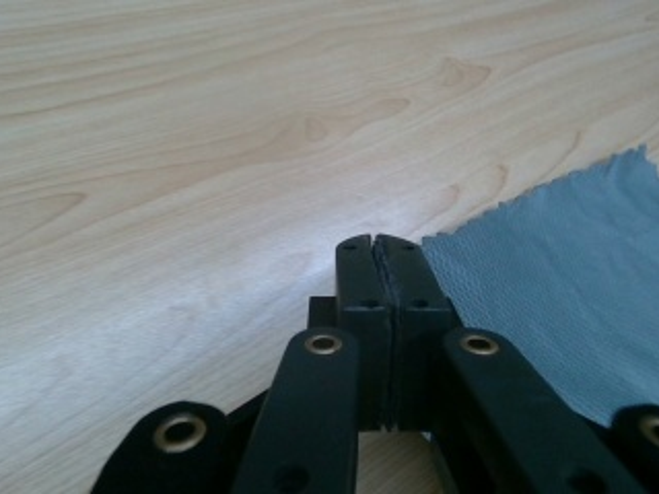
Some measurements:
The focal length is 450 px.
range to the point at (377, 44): 25.9 centimetres.
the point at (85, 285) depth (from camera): 15.9 centimetres.
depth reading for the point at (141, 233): 17.3 centimetres.
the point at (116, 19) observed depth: 22.7 centimetres.
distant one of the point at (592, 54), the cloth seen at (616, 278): The point at (592, 54).
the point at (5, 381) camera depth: 13.9 centimetres.
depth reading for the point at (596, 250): 21.3 centimetres.
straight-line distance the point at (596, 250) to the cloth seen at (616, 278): 1.6 centimetres.
